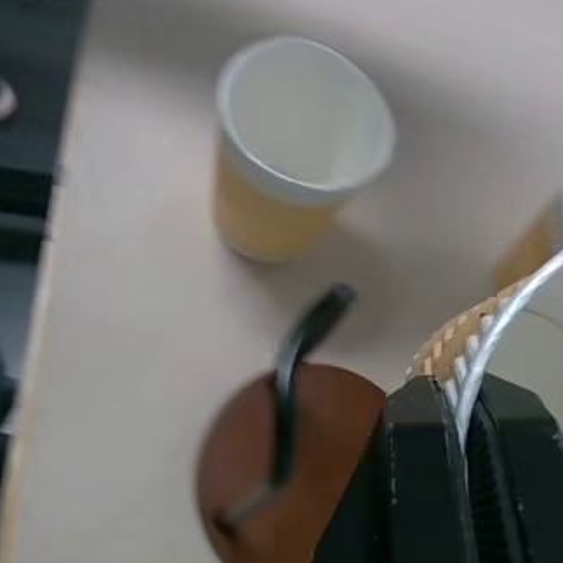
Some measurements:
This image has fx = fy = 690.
Estimate the cup @ 306,125's real width, not how big it looks in the image.
I'd put it at 7.2 cm.
Find the depth of the cup @ 306,125.
Its depth is about 31.5 cm.
